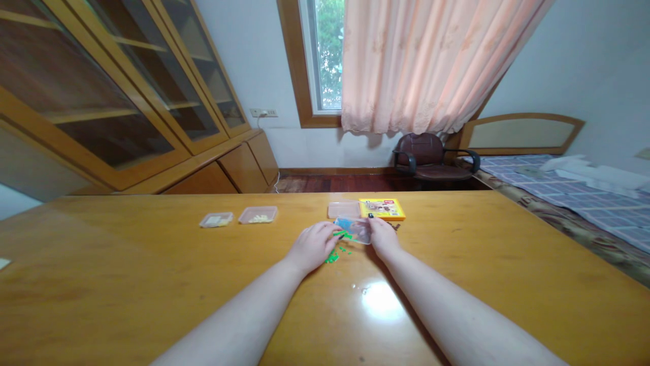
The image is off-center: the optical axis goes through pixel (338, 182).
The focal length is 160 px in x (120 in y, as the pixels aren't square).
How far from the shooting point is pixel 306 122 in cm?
150.7

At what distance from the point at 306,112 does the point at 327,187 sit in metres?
0.989

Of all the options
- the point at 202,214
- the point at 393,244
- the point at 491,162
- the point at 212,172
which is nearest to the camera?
the point at 393,244

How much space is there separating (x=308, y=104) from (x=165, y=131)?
1015 millimetres

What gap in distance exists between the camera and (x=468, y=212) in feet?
1.603

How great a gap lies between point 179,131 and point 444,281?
51.39 inches

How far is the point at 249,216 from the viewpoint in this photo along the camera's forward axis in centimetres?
47.6

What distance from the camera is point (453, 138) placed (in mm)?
1543

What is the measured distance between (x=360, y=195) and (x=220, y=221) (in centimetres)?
44.2

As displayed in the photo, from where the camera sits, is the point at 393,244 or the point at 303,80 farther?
the point at 303,80

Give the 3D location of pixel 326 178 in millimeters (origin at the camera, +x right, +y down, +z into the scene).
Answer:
(-136, -62, 1869)

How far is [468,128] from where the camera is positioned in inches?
55.37

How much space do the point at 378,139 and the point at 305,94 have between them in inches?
32.95

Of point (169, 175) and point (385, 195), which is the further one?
point (169, 175)

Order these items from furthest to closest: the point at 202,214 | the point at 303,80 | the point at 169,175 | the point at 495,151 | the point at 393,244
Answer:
the point at 495,151, the point at 303,80, the point at 169,175, the point at 202,214, the point at 393,244

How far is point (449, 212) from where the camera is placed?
1.607ft

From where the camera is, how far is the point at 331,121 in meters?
1.506

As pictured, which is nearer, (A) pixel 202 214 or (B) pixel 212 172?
(A) pixel 202 214

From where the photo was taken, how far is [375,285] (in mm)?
323

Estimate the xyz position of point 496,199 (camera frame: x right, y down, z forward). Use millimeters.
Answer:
(529, 74, 529)

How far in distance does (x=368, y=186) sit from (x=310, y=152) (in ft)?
2.687

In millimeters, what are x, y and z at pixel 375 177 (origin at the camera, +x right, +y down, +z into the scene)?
(438, -83, 1837)

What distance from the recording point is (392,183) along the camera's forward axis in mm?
1688
